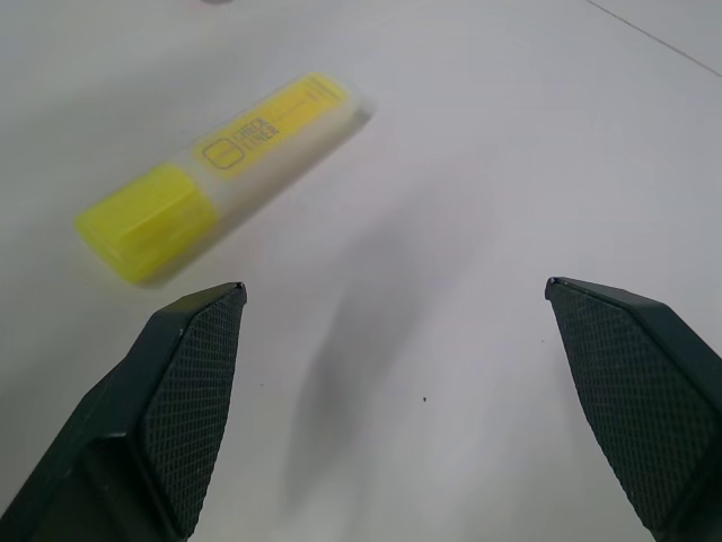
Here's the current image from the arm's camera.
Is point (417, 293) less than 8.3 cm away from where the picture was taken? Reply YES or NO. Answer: NO
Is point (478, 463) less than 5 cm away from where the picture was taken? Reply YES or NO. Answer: NO
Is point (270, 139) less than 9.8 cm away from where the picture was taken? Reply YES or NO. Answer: NO
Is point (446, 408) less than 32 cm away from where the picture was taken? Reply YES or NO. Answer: YES
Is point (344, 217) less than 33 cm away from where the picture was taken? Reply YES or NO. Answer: YES
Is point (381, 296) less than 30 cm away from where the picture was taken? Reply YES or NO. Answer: YES
